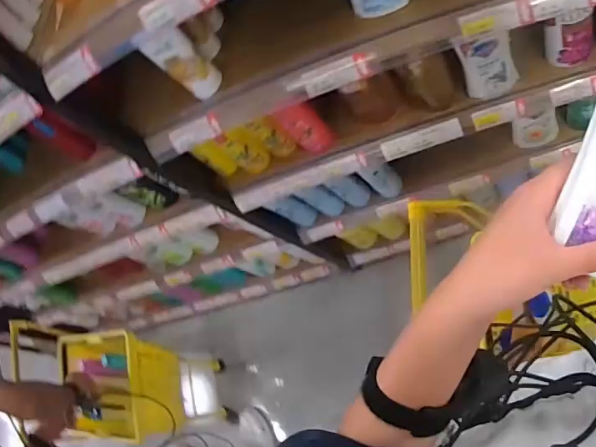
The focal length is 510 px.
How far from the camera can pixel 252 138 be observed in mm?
867

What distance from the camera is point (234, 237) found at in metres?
1.308

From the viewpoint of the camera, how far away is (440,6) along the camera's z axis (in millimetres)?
600

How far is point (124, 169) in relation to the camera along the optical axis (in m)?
0.840

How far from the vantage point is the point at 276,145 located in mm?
918

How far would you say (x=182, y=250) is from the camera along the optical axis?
134.1 centimetres

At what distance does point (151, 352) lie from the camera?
1401 mm

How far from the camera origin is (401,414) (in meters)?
0.349
